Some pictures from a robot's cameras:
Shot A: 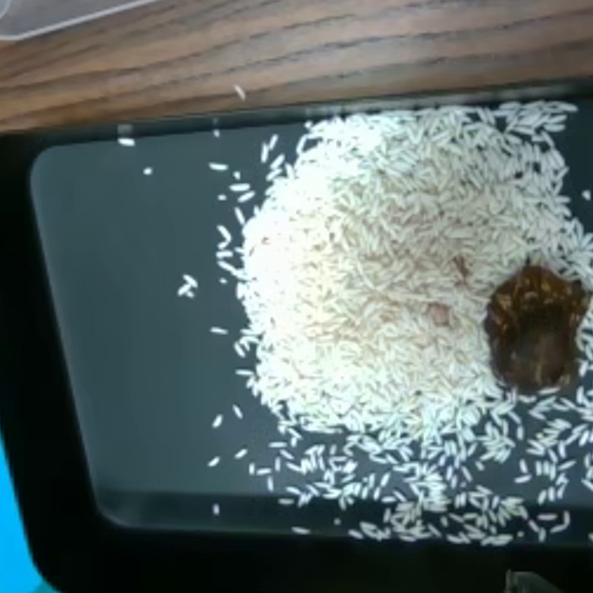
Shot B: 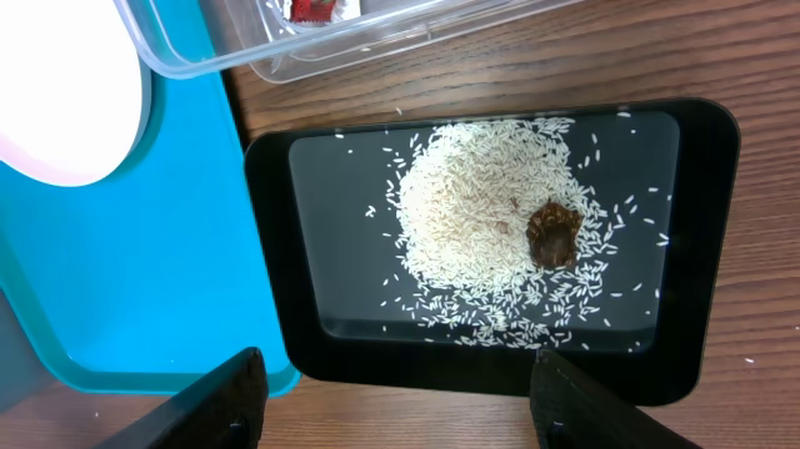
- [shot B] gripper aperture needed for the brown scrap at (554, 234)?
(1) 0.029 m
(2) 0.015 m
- (1)
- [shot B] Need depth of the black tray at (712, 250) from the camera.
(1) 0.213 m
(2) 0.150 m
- (1)
